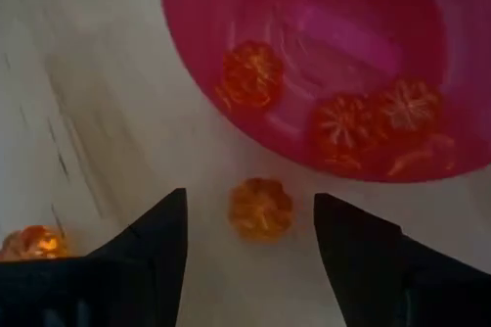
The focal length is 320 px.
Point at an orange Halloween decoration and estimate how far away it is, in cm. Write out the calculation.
Location: (261, 206)
Opposite edges: (260, 178), (260, 240)
Span in pixels = 240 - 178 = 62 px
Physical span ≈ 2.2 cm
Distance = focal length · physical span / span in pixels = 320 · 2.2 / 62 = 11.4 cm
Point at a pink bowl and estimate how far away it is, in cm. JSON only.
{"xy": [452, 29], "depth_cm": 12.2}
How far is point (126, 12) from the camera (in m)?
0.134
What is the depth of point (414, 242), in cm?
6.7
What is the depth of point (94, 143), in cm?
12.7
